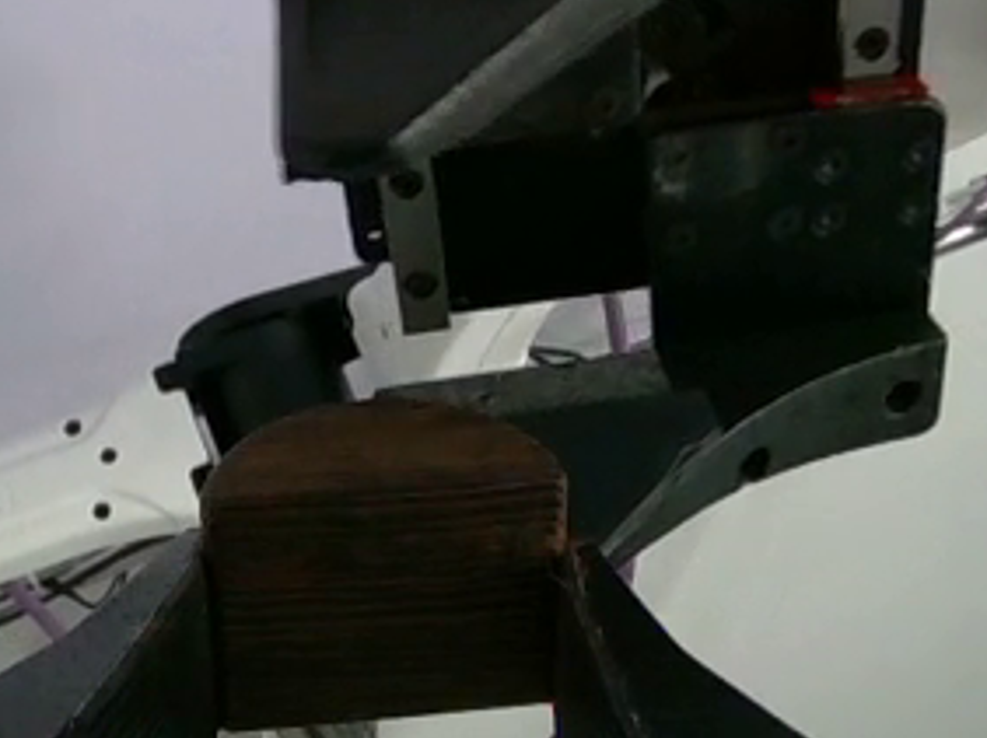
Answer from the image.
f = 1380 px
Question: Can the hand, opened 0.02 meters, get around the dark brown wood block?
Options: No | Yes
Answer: No

